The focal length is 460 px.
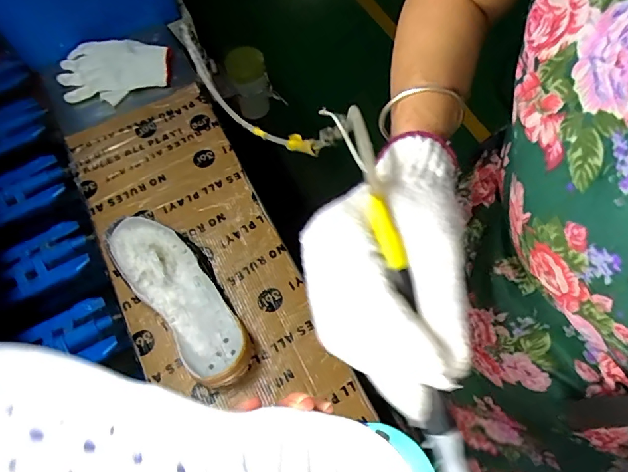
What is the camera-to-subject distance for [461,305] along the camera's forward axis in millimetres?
221

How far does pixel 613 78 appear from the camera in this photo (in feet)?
0.56

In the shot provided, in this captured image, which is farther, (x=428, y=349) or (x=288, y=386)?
(x=288, y=386)

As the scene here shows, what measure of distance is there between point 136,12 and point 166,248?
51.4 centimetres

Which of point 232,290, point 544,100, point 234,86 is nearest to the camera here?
point 544,100

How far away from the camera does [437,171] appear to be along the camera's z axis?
0.27 m

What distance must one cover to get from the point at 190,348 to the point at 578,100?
0.49 m

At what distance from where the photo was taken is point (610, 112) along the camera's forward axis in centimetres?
17.2

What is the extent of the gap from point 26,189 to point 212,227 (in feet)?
1.14

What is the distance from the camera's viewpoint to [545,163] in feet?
0.68

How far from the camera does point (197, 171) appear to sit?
2.334 ft

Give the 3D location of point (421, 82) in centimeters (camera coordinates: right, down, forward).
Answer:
(7.4, -10.7, 31.7)

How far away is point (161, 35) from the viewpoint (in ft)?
2.82

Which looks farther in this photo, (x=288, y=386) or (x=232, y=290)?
(x=232, y=290)

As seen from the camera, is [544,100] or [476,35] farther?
[476,35]

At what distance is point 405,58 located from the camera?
1.116 ft

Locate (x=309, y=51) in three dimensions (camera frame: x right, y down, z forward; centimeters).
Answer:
(-1.2, -52.8, 130.6)

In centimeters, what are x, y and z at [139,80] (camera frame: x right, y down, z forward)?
(-30.2, -26.9, 78.8)

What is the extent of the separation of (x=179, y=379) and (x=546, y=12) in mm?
534

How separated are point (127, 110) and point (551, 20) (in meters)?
0.73

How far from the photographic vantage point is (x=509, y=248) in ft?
1.13

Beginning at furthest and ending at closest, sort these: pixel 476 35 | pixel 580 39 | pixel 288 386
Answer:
pixel 288 386 → pixel 476 35 → pixel 580 39

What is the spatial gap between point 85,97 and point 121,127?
10.2 centimetres
